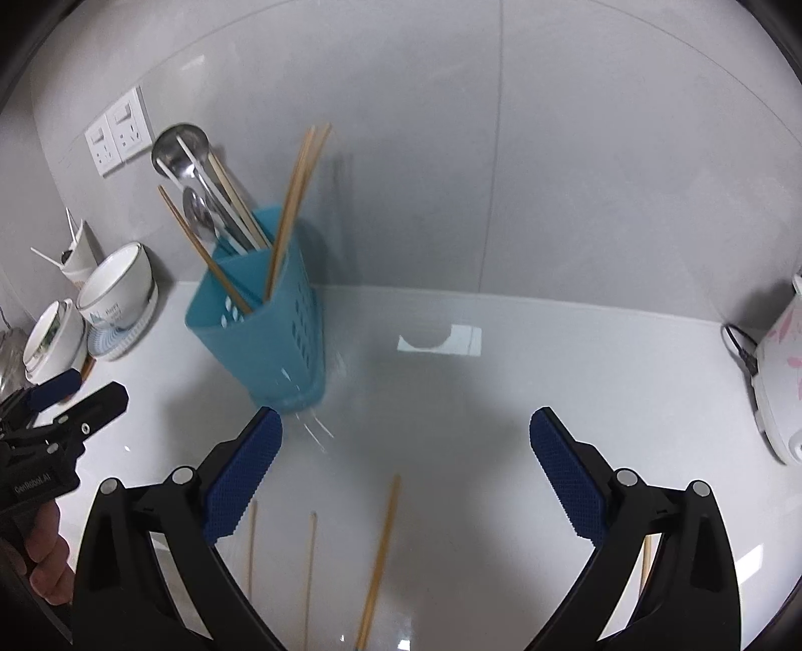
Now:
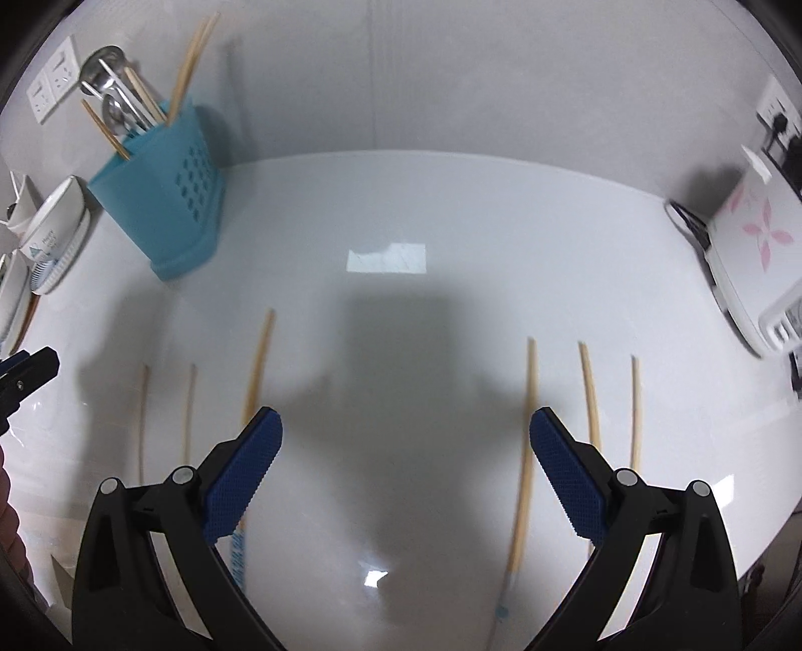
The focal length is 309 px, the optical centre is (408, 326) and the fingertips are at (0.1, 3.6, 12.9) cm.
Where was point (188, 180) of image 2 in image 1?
[300, 324]
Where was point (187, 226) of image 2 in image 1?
[300, 374]
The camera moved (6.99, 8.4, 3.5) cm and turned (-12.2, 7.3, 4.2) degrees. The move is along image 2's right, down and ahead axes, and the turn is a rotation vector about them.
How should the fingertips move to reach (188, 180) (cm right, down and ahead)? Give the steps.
Same point in image 1: (300, 324)
Lens distortion: too large to triangulate
Depth ≈ 20.0 cm
Right of the camera ≈ -19.6 cm
Down from the camera ≈ -13.0 cm
From the fingertips = (right, down, depth) - fingertips = (-19.6, -13.0, 20.0) - (0.1, 3.6, 12.9) = (-19.7, -16.6, 7.1) cm
If I closed now, would that point be between the fingertips? no
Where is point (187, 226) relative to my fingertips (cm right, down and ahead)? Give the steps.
Same point in image 1: (300, 374)
Lens distortion: too large to triangulate
Depth ≈ 21.0 cm
Right of the camera ≈ -19.4 cm
Down from the camera ≈ -8.7 cm
From the fingertips = (right, down, depth) - fingertips = (-19.4, -8.7, 21.0) - (0.1, 3.6, 12.9) = (-19.5, -12.3, 8.1) cm
If I closed now, would that point be between the fingertips? no
